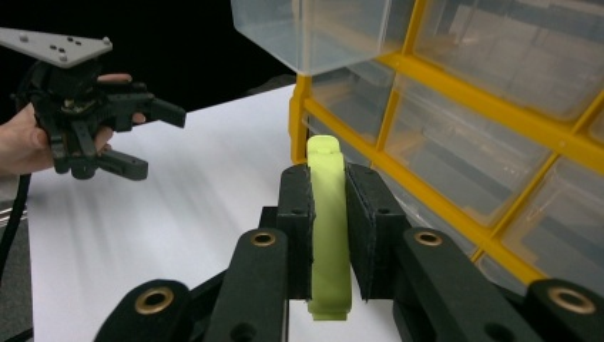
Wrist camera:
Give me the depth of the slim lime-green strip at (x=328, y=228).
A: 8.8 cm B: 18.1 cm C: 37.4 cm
A
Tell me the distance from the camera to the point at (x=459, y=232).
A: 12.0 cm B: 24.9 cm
B
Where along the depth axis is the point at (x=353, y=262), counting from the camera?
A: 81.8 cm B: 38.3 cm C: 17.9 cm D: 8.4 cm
D
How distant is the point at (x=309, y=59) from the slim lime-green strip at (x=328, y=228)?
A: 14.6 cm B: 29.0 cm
A
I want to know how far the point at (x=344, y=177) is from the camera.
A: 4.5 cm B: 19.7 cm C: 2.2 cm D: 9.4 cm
D
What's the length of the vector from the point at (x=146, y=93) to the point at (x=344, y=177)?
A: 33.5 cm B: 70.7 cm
A
